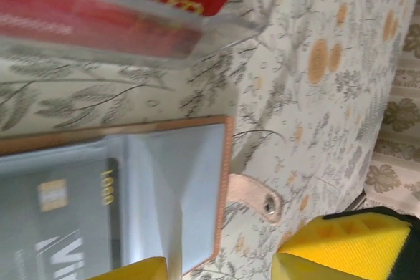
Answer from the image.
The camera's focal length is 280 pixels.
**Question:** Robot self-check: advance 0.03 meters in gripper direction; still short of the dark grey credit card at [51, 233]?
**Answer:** Nope.

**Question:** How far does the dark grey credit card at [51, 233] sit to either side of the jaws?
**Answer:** Left 63 millimeters.

